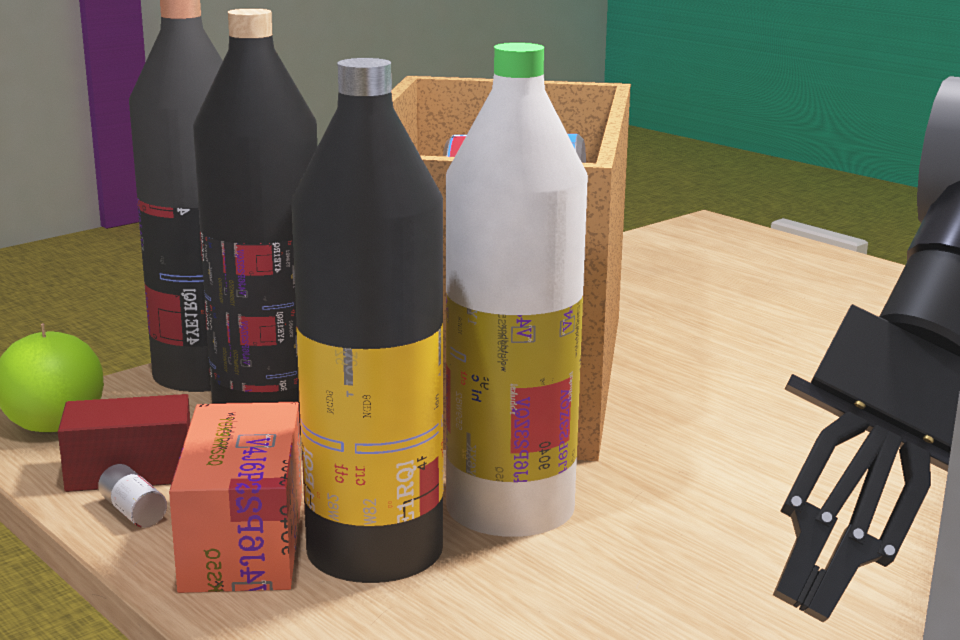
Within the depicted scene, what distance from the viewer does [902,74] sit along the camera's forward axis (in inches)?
176.80

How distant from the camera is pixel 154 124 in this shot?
1013mm

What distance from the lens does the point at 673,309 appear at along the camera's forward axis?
4.194 ft

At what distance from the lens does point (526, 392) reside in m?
0.840

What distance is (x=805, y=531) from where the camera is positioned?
0.608 meters

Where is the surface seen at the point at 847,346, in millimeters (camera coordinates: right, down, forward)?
(173, 12, 630)

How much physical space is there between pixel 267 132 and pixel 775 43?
4.172m

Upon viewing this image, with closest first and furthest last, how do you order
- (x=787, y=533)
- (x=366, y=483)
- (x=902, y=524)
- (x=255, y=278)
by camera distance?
1. (x=902, y=524)
2. (x=366, y=483)
3. (x=787, y=533)
4. (x=255, y=278)

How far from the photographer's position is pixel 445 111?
1.199 meters

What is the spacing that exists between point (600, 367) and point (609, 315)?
7.8 cm

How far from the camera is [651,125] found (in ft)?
17.495

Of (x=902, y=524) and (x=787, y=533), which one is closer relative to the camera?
(x=902, y=524)

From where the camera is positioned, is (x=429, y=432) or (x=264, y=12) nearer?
(x=429, y=432)

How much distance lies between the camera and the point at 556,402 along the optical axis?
852 millimetres

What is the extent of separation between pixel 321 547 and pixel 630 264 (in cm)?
66.1

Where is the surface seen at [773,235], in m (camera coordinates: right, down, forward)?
(0.330, -0.095, 1.505)

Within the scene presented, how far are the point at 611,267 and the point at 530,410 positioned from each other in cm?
19.6
